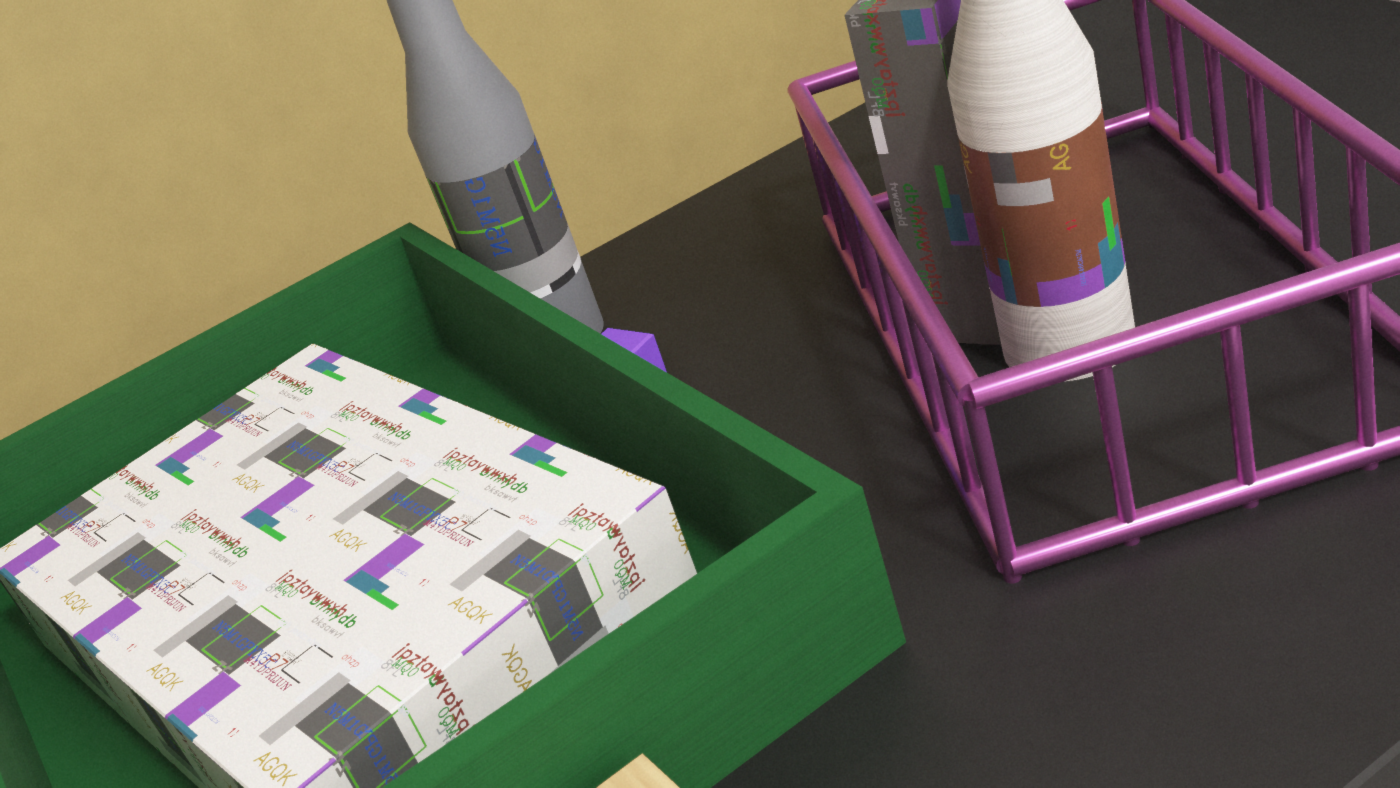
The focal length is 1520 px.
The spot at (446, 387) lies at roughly 0.825 m from the camera.
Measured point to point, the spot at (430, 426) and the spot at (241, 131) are 0.511 m apart.
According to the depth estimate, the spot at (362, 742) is 0.521 m from the camera.
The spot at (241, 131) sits 1.099 m from the camera.
